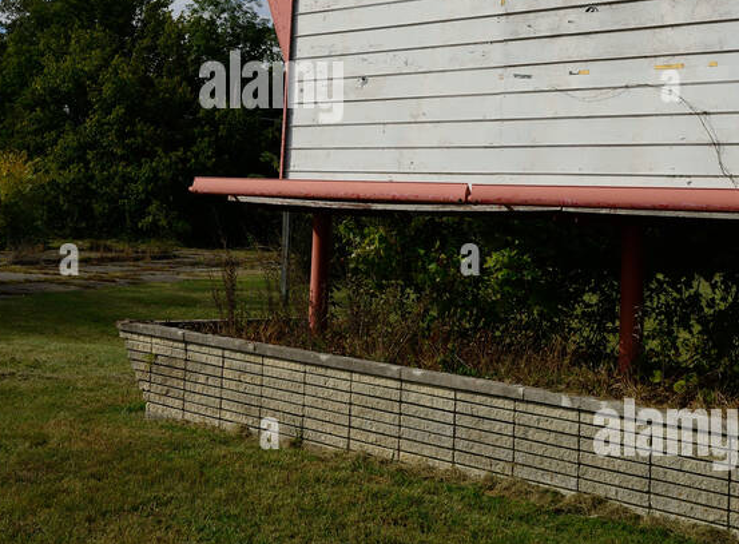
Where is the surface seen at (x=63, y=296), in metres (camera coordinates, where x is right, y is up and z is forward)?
(-6.61, -0.52, 20.35)

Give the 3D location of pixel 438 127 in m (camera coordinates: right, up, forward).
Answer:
(0.59, 1.26, 8.30)

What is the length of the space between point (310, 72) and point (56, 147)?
33.2 metres

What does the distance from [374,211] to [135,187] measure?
99.2ft

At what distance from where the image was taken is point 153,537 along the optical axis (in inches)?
238

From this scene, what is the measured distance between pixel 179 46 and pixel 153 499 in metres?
38.0

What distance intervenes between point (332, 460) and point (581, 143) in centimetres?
311

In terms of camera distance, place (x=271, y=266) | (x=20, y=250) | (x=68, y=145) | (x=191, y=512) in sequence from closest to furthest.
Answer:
(x=191, y=512), (x=271, y=266), (x=20, y=250), (x=68, y=145)

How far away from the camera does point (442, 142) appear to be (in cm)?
827

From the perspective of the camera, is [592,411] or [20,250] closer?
[592,411]

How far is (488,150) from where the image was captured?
7941mm

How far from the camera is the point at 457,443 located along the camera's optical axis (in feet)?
24.2

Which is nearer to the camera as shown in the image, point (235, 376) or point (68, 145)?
point (235, 376)

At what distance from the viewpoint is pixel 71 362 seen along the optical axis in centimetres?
1218

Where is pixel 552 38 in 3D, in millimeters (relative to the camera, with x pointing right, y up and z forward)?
(1427, 1844, 7545)

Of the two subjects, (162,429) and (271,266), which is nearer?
(162,429)

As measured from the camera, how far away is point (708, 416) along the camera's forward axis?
6406 mm

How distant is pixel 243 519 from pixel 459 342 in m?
2.75

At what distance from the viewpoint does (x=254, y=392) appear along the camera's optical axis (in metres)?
8.57

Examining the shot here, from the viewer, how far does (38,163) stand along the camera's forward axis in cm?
3748

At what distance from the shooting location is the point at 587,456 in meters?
6.80

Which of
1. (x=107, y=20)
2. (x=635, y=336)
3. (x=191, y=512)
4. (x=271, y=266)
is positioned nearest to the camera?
(x=191, y=512)

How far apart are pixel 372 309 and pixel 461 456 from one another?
2.09 metres
